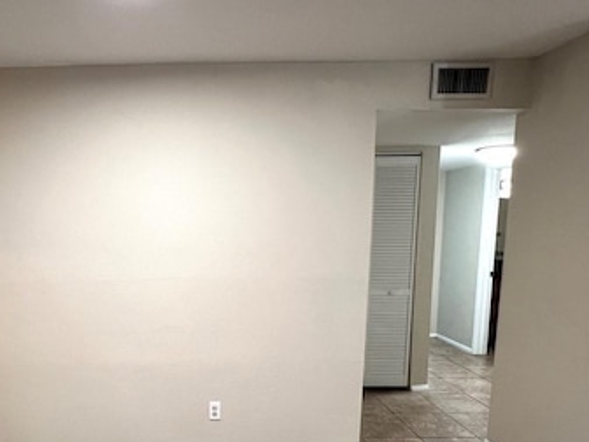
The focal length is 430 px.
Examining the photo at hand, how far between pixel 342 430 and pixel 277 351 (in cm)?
71

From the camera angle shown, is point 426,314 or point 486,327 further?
point 486,327

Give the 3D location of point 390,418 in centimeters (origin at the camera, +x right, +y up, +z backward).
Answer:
(74, -162, -358)

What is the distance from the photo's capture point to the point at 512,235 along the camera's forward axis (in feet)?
10.4

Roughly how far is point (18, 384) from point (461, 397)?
3766mm

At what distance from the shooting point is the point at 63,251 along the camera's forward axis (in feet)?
8.04

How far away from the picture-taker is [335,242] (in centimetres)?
285

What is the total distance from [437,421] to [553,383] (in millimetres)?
1167

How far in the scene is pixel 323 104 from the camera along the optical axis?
9.31 feet

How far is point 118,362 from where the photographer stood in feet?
8.22

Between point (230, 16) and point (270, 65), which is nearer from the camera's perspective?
point (230, 16)

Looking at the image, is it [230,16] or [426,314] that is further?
[426,314]

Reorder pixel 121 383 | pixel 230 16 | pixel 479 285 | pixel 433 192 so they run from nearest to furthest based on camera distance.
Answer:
1. pixel 230 16
2. pixel 121 383
3. pixel 433 192
4. pixel 479 285

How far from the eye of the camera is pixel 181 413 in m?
2.59

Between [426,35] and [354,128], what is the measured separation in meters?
0.56

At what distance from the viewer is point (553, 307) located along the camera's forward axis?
109 inches

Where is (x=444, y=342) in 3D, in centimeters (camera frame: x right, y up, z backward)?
(189, -168, -618)

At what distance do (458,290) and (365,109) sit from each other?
12.7 feet

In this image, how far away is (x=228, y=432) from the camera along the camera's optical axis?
267 cm

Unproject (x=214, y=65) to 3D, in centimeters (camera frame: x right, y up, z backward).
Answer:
(-51, 89, -269)

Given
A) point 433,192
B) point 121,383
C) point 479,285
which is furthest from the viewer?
point 479,285

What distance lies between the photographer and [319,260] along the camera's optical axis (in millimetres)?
2821

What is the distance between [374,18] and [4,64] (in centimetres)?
198
